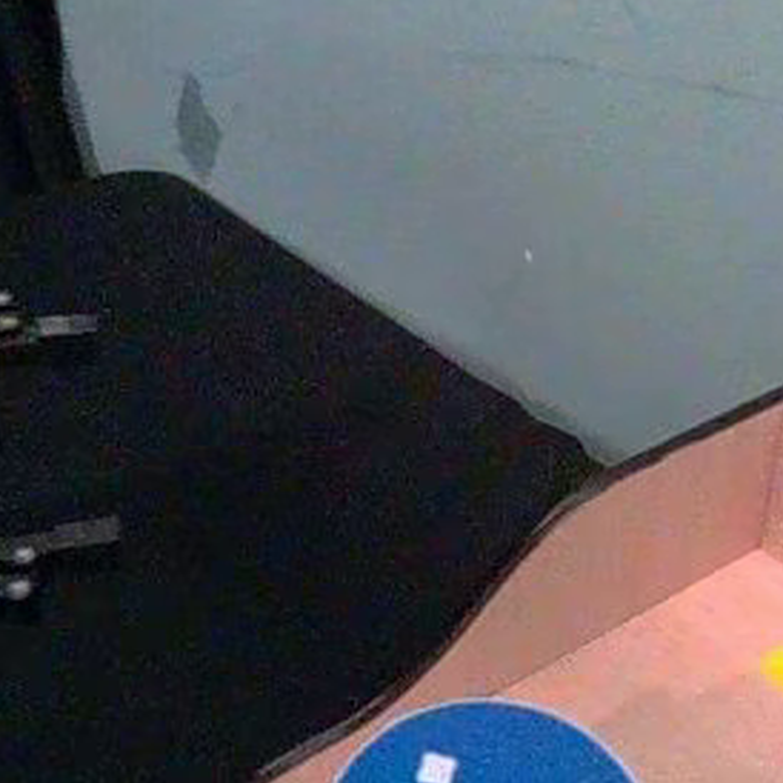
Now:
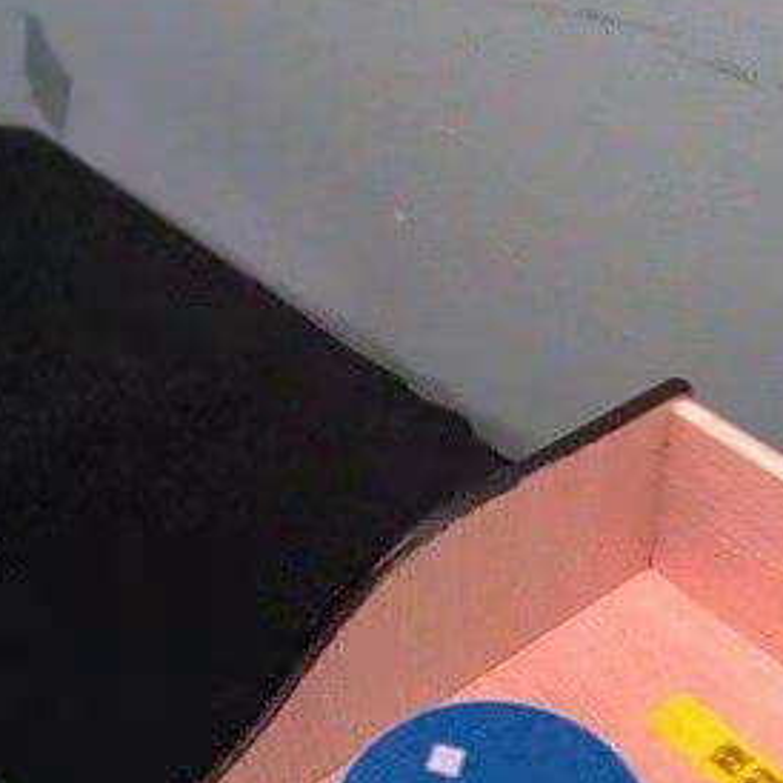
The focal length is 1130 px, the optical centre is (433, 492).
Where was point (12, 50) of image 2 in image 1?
[167, 104]
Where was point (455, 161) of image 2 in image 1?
[584, 208]
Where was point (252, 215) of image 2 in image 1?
[386, 254]
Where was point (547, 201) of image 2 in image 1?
[666, 244]
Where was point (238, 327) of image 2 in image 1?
[371, 352]
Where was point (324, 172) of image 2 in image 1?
[459, 217]
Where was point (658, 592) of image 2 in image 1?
[767, 565]
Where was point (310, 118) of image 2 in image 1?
[449, 169]
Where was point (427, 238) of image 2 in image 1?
[552, 276]
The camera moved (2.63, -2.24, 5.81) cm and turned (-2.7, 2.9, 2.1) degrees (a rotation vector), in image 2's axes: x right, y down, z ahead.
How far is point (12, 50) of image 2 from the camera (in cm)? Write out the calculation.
Match in image 1: (167, 104)
Lens distortion: small
Without the rotation = (167, 104) rotated by (2.7, -2.9, -2.1) degrees = (85, 49)
Parallax in x = 85 - 12 = 73 px
Pixels from centre = 85 - 433 = -348 px
Depth = (focal length * move right - pixels from centre * move ahead) / parallax = (1130 * 2.63 - (-348) * 5.81) / 73 = (2971.9 - (-2021.88)) / 73 = 4993.78 / 73 = 68.4 cm
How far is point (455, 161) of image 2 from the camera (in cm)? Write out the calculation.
Match in image 1: (584, 208)
Lens distortion: small
Without the rotation = (584, 208) rotated by (2.7, -2.9, -2.1) degrees = (516, 148)
Parallax in x = 516 - 455 = 61 px
Pixels from centre = 516 - 433 = 83 px
Depth = (focal length * move right - pixels from centre * move ahead) / parallax = (1130 * 2.63 - 83 * 5.81) / 61 = (2971.9 - 482.23) / 61 = 2489.67 / 61 = 40.8 cm
